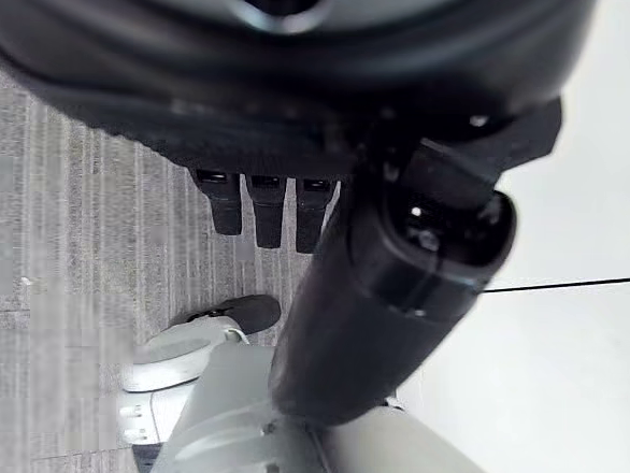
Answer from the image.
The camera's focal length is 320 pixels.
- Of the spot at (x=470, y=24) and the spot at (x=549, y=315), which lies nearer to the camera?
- The spot at (x=470, y=24)
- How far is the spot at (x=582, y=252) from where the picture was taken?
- 31.3 cm
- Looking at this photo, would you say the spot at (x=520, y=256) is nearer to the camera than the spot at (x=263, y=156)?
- No
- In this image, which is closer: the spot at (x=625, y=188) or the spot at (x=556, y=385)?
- The spot at (x=625, y=188)
